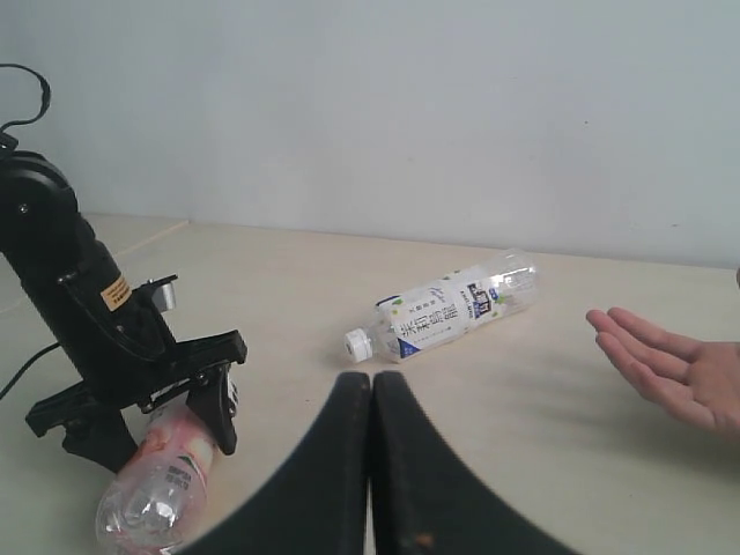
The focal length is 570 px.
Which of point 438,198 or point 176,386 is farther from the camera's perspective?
point 438,198

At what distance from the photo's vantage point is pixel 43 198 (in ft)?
1.154

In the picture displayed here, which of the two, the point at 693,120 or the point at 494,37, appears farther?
the point at 494,37

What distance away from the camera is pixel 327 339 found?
0.636 metres

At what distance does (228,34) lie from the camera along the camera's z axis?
0.846 m

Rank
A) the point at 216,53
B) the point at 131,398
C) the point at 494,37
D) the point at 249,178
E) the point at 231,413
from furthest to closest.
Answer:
1. the point at 249,178
2. the point at 216,53
3. the point at 494,37
4. the point at 231,413
5. the point at 131,398

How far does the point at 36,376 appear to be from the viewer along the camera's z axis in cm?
66.4

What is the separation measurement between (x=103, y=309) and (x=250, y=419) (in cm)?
19.5

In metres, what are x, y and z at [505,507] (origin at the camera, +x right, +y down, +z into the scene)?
(0.017, 0.031, 0.072)

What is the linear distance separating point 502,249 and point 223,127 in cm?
49.6

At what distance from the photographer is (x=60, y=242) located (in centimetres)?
36.4

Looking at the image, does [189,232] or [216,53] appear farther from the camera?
[189,232]

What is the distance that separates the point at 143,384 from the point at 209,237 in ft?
2.044

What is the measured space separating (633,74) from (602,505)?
438 millimetres

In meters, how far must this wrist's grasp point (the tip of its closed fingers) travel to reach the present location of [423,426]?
0.029

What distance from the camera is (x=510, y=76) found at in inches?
26.49

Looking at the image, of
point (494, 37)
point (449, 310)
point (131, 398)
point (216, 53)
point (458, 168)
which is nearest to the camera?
point (131, 398)

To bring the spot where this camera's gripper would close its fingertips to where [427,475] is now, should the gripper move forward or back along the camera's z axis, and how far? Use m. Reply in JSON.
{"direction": "back", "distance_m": 0.042}

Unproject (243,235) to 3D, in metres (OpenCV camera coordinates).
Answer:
(-0.216, -0.034, 0.993)

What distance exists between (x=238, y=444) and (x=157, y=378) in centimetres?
11.8

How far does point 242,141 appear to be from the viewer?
0.941 metres

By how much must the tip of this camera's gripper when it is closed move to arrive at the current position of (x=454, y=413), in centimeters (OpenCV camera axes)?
(7.3, 10.3, 37.1)

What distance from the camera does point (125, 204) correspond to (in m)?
1.203

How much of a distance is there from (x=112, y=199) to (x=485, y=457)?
103.9 centimetres

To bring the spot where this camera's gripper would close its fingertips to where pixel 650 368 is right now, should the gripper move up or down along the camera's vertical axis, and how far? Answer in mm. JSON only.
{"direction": "down", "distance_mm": 46}

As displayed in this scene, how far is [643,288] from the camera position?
628mm

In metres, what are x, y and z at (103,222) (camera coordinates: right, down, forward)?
(-0.553, -0.067, 1.201)
